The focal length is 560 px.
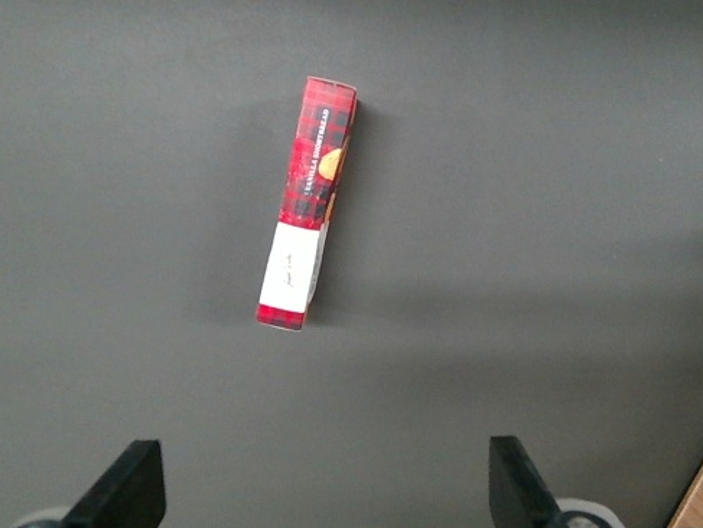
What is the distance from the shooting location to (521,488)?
113 mm

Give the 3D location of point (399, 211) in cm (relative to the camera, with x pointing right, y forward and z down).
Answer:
(4.7, 54.4, -5.1)

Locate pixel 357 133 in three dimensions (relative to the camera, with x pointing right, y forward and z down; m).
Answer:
(0.006, 0.549, -0.128)

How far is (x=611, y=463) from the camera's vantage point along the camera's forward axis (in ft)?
1.951

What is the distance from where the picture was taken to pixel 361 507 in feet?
1.989

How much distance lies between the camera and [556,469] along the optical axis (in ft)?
2.032

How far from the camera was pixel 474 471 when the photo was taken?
2.023 feet

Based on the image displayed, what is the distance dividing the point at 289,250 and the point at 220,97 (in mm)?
169

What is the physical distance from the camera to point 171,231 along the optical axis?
1.798ft

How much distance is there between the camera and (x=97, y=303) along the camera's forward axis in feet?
1.842

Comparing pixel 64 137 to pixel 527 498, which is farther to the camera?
pixel 64 137

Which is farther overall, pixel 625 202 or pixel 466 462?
pixel 466 462

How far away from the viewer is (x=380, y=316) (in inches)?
22.16

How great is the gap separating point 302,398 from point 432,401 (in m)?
0.135

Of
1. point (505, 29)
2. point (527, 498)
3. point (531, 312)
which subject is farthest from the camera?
point (531, 312)

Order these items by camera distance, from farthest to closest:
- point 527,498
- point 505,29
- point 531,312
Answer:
point 531,312 > point 505,29 > point 527,498

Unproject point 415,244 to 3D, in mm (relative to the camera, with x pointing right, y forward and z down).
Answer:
(63, 549, -19)

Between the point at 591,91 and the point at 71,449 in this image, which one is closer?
the point at 591,91

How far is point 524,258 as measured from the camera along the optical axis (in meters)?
0.551

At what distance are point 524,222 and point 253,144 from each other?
0.272 meters

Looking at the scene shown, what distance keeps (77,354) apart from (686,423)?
0.637 metres

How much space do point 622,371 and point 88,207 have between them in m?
0.560

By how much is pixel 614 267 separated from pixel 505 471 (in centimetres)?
48.9
